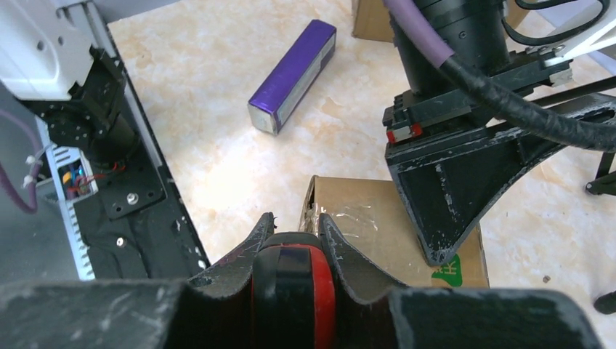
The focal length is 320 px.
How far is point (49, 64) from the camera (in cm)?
25.5
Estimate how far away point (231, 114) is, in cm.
45.6
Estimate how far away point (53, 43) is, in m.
0.254
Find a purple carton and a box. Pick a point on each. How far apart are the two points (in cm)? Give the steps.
Purple carton: at (277, 97), depth ~ 40.9 cm
Box: at (360, 201), depth ~ 22.7 cm
Gap across the image ~ 14.4 cm
Depth gap = 40.9 - 22.7 = 18.2 cm
Total distance = sqrt(gap across the image**2 + depth gap**2) = sqrt(14.4**2 + 18.2**2) = 23.2 cm
